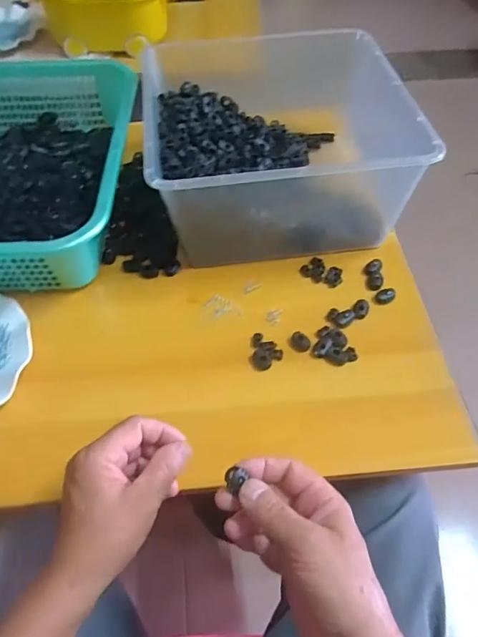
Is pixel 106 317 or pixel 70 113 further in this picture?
pixel 70 113

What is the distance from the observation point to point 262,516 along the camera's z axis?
32.9 cm

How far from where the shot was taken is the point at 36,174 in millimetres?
619

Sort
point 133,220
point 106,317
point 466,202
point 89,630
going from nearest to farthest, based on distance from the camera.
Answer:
1. point 89,630
2. point 106,317
3. point 133,220
4. point 466,202

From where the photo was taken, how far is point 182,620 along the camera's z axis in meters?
0.803

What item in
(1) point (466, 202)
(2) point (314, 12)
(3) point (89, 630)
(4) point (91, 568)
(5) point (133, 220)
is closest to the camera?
(4) point (91, 568)

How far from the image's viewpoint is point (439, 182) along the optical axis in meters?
1.508

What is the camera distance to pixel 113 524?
337mm

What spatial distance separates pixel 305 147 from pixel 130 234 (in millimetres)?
291

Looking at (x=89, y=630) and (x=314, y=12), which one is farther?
(x=314, y=12)

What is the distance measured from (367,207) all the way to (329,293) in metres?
0.151

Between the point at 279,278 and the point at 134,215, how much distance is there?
0.696ft

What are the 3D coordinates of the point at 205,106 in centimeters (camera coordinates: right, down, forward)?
(-4.3, -27.5, 63.8)

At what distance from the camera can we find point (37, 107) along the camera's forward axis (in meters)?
0.751

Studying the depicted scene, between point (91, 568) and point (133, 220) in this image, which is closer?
point (91, 568)

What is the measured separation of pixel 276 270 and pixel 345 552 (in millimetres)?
346

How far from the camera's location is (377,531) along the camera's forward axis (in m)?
0.449

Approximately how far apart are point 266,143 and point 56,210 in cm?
28.1

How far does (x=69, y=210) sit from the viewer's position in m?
0.589

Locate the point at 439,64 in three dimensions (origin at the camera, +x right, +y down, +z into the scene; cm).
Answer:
(80.4, -102.0, 198.0)

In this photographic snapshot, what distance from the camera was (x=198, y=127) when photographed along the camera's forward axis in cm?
60.8

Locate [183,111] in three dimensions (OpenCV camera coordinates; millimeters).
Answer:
(-70, -262, 622)

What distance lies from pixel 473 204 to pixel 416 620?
1298mm
